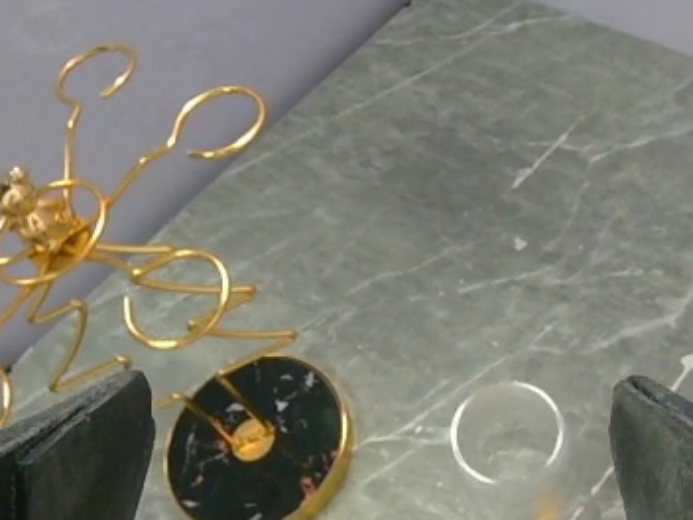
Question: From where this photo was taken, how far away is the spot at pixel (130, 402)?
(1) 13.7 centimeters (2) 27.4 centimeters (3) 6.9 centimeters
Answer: (1) 13.7 centimeters

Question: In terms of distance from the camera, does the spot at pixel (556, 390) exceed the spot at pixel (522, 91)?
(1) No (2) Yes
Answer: (1) No

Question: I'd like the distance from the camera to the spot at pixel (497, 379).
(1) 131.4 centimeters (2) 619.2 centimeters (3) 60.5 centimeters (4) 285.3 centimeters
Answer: (3) 60.5 centimeters

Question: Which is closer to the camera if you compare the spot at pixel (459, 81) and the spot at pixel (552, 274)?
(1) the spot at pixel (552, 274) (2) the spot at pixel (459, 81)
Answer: (1) the spot at pixel (552, 274)

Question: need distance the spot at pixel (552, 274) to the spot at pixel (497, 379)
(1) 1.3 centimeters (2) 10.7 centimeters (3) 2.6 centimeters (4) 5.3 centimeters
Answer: (2) 10.7 centimeters

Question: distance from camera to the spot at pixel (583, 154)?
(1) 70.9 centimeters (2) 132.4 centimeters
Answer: (1) 70.9 centimeters

